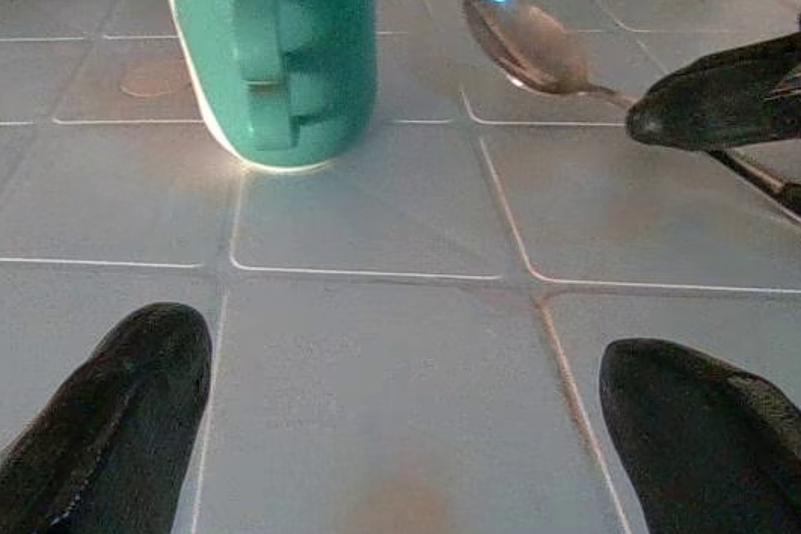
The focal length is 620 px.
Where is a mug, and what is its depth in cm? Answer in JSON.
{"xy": [275, 21], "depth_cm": 19.7}
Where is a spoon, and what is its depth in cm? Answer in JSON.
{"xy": [543, 59], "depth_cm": 26.1}
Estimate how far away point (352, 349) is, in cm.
18.9
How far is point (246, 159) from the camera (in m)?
0.26
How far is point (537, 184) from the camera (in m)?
0.24
